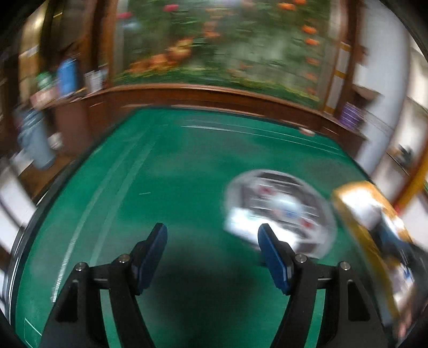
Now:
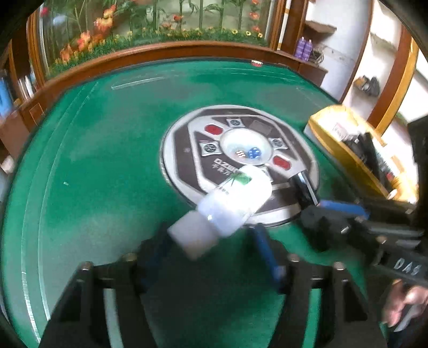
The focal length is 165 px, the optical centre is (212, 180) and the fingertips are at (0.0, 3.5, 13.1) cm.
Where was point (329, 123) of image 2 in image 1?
[353, 197]
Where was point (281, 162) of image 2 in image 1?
[308, 225]
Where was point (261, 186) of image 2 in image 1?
[290, 237]
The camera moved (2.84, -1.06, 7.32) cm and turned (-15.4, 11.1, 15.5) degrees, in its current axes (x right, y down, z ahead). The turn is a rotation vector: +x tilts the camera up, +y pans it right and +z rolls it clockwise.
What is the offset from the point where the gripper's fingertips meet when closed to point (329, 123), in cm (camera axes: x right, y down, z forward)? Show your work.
Same point in image 1: (353, 197)
Lens distortion: too large to triangulate
Estimated depth ≈ 22.6 cm
Right of the camera ≈ 20.9 cm
Down from the camera ≈ -10.3 cm
From the fingertips = (right, down, depth) − fingertips = (20.9, -10.3, 22.6) − (0.0, 3.5, 13.1) = (20.9, -13.8, 9.5) cm
Would closing now pinch that exact spot? no
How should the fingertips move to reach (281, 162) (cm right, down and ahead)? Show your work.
Same point in image 1: (308, 225)
Lens distortion: too large to triangulate
Estimated depth ≈ 18.3 cm
Right of the camera ≈ 8.3 cm
Down from the camera ≈ -2.1 cm
From the fingertips = (right, down, depth) − fingertips = (8.3, -2.1, 18.3) − (0.0, 3.5, 13.1) = (8.3, -5.6, 5.2) cm
Would closing now pinch that exact spot? no
